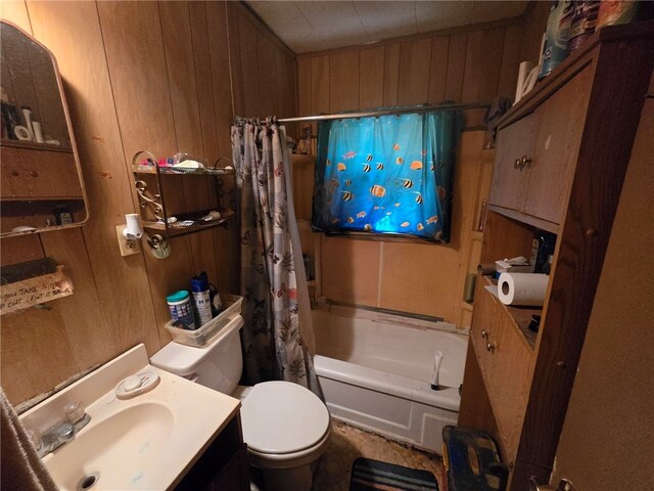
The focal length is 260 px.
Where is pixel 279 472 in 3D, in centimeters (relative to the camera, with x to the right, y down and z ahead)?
(-21, 99, 113)

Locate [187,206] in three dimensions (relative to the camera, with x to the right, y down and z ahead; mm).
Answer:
(-634, -179, 1175)

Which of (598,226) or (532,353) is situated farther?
(532,353)

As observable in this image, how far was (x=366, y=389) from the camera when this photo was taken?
143 centimetres

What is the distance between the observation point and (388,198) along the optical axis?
1.90 meters

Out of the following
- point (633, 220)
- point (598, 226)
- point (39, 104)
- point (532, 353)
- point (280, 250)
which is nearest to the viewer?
point (633, 220)

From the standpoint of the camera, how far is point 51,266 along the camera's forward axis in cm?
72

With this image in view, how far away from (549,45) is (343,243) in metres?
1.67

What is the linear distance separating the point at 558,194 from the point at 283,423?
1.20 m

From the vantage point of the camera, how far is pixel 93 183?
818 millimetres

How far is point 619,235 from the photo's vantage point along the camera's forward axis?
16.0 inches

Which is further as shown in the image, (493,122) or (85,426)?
(493,122)

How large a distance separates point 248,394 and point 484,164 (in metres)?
1.94

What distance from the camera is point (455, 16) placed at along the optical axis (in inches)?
59.4

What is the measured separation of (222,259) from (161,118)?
701 millimetres

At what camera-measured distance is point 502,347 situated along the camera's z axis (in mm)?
743

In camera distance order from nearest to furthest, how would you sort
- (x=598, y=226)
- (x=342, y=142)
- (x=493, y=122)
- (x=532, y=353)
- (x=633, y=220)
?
(x=633, y=220) → (x=598, y=226) → (x=532, y=353) → (x=493, y=122) → (x=342, y=142)

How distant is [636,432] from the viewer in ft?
1.11

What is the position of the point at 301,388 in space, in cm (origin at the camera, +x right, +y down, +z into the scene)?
(-12, 70, 126)

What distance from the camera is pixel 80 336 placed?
80 cm

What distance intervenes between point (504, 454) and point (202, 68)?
212 centimetres

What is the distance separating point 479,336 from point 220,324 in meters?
1.08

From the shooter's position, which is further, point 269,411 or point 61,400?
point 269,411
